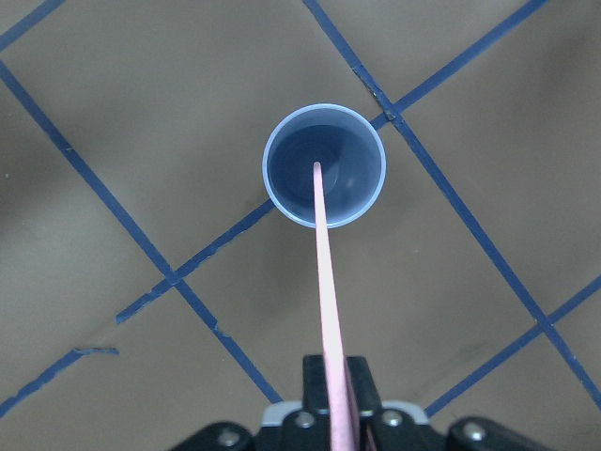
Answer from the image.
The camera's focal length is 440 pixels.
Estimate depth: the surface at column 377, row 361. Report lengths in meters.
Roughly 0.40 meters from the viewpoint.

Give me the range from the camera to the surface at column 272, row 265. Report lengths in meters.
It's about 0.39 meters away.

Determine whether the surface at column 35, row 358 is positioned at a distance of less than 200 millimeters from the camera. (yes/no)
No

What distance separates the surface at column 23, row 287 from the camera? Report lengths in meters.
Maybe 0.38 meters.

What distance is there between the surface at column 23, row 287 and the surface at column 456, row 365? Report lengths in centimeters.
About 40 centimeters.

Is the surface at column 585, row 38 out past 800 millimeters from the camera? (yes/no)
No

